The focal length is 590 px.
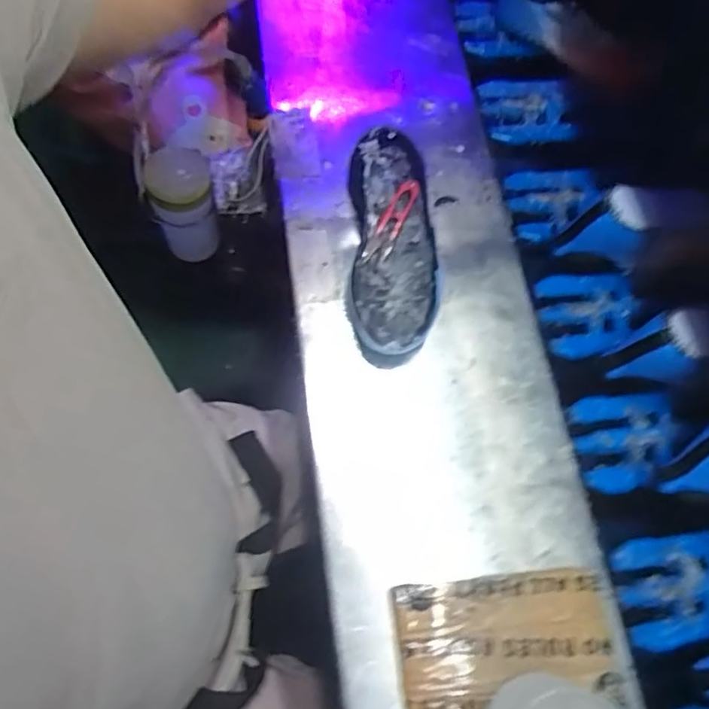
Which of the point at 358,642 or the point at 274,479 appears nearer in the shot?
the point at 358,642

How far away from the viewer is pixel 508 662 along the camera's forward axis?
0.477 metres

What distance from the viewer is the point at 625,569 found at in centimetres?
55.0

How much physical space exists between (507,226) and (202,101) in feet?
1.795

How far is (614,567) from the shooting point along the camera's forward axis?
549 mm

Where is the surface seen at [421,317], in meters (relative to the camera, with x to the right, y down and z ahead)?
(0.066, -0.037, 0.585)

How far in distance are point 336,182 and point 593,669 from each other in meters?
0.523

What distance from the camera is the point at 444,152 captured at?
0.678 m

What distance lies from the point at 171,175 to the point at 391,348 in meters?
0.337

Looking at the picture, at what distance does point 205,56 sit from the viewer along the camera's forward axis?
35.31 inches

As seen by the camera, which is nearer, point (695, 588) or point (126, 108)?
point (695, 588)

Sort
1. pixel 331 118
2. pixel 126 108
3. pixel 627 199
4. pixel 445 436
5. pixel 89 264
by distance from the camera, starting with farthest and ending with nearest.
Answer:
1. pixel 126 108
2. pixel 331 118
3. pixel 627 199
4. pixel 445 436
5. pixel 89 264

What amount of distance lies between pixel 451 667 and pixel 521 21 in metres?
0.774

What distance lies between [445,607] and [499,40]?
725 millimetres

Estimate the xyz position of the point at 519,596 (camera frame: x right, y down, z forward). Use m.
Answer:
(0.138, 0.203, 0.494)

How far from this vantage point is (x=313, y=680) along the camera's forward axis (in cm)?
72.1

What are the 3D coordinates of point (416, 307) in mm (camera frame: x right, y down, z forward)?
(62, -47, 586)

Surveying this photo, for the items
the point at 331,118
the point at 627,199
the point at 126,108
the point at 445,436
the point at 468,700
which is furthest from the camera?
the point at 126,108

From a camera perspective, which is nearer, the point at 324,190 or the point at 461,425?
the point at 461,425

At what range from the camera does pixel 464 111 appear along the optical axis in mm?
707

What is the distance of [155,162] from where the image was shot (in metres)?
0.667

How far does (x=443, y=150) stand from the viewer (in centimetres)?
67.9

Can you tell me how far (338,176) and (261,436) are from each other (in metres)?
0.305
